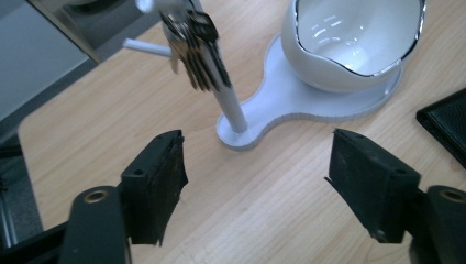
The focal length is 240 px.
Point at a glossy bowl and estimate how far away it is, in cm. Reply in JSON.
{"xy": [350, 39], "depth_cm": 30.4}
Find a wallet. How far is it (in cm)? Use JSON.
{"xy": [441, 118], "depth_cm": 24.2}
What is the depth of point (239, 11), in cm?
40.3
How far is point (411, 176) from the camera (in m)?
0.068
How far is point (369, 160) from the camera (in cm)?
7.9
